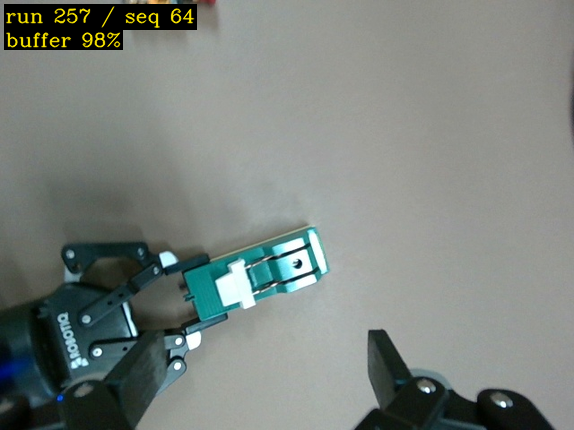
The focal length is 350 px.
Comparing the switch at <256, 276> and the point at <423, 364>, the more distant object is the point at <423, 364>.
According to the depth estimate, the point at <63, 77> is 0.29m from the camera.
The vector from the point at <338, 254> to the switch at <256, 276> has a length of 0.09m.
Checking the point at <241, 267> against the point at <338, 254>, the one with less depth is the point at <241, 267>.
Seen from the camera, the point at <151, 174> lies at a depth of 0.31m.
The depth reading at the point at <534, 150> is 0.38m.
